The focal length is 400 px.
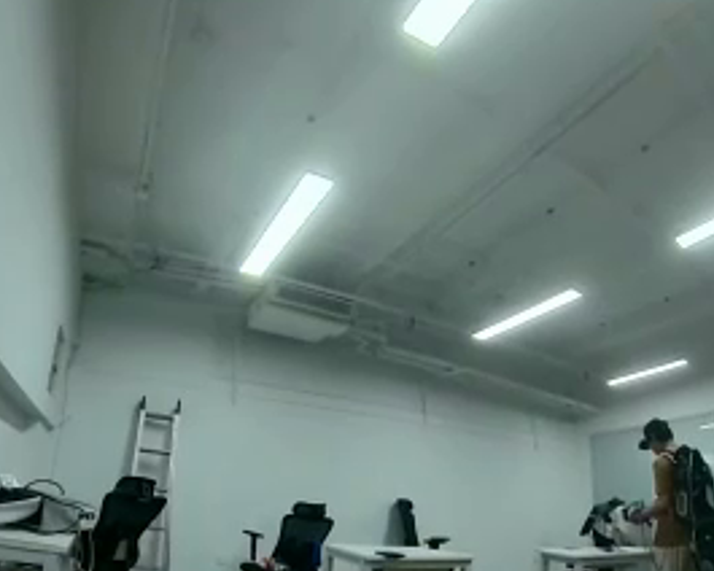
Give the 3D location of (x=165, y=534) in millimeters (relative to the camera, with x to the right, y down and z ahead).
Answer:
(-1432, 2024, 2623)

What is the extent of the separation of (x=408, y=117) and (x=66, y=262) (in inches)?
97.31

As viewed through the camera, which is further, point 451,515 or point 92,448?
point 451,515

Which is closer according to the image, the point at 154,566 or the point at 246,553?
the point at 154,566

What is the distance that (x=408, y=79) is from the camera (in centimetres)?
249.7

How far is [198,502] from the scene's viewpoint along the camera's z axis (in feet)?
10.03

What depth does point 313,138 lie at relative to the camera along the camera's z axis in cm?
278.0

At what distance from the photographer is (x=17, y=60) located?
100.2 centimetres

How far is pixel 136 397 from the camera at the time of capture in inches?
124.12

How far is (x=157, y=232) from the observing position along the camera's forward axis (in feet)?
10.65

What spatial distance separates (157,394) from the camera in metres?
3.28

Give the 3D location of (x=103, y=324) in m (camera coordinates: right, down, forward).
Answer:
(-2.301, 0.280, 3.274)

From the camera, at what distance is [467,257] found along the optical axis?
4345 millimetres

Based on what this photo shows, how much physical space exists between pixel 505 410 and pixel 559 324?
1.43m

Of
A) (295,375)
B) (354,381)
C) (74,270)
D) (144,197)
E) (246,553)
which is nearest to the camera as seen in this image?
(144,197)

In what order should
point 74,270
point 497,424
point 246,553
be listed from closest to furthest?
point 74,270
point 246,553
point 497,424

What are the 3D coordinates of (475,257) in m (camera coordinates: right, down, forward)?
(1.171, -0.292, 4.371)

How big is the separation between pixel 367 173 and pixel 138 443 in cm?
287.0

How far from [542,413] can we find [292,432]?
4.57 meters

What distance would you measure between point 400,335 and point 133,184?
3459 mm

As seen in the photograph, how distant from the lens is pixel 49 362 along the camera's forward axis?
7.054 feet

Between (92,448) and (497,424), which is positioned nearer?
(92,448)

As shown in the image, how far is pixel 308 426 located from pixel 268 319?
1.20 m
